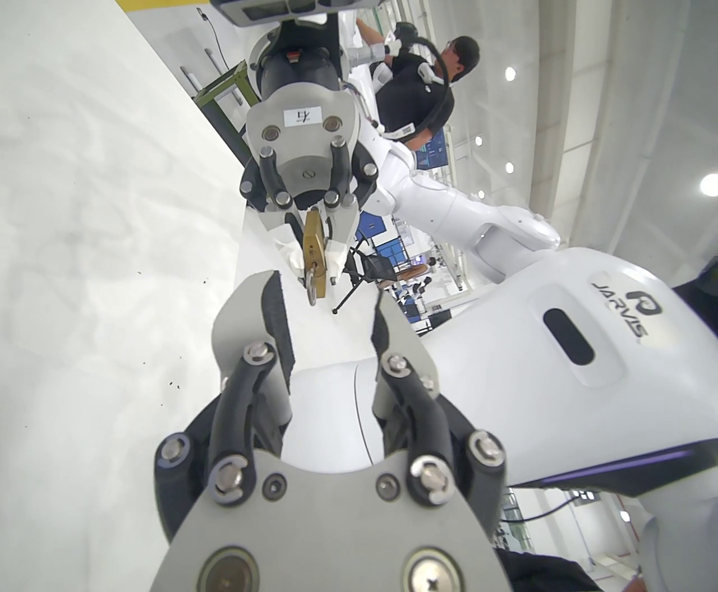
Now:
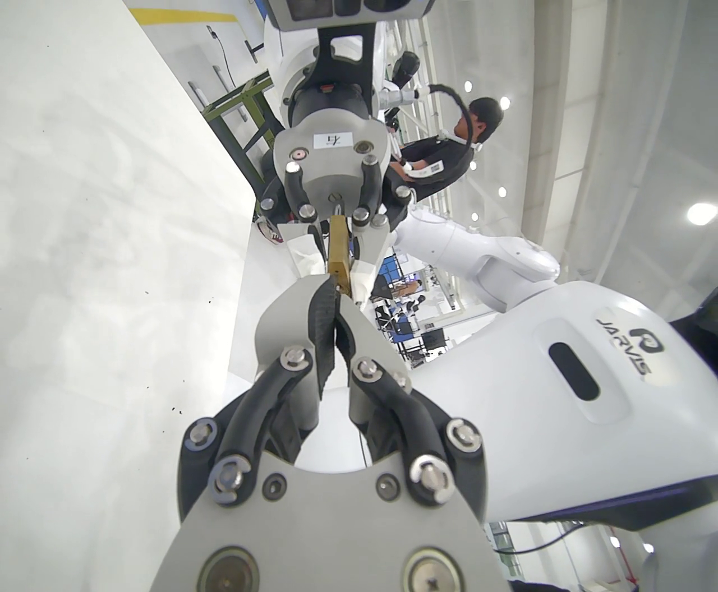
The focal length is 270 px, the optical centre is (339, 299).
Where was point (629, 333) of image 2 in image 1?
[626, 295]
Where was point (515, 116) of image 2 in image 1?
[521, 88]
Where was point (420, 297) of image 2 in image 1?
[427, 279]
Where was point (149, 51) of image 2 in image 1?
[132, 34]
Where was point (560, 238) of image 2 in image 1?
[569, 213]
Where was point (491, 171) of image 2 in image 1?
[497, 146]
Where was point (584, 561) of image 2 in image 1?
[594, 534]
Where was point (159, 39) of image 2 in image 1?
[148, 25]
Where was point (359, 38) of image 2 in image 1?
out of view
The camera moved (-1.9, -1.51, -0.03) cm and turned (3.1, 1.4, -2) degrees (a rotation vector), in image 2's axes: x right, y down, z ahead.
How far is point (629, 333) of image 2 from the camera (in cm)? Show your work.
Same point in image 1: (626, 295)
Lens distortion: too large to triangulate
Depth ≈ 26.5 cm
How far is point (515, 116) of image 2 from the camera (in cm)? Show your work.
Same point in image 1: (521, 88)
Lens distortion: too large to triangulate
Depth ≈ 418.3 cm
